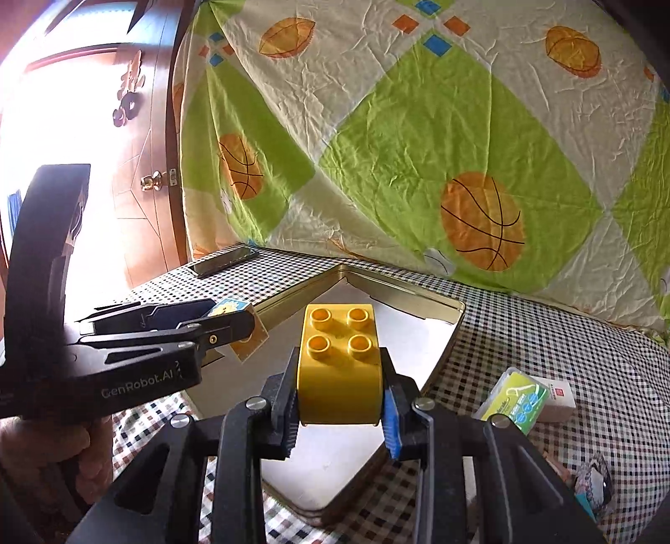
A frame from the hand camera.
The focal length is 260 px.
Distance of the green packet at pixel (519,397) relative to the yellow block at pixel (340,363)?
=> 7in or so.
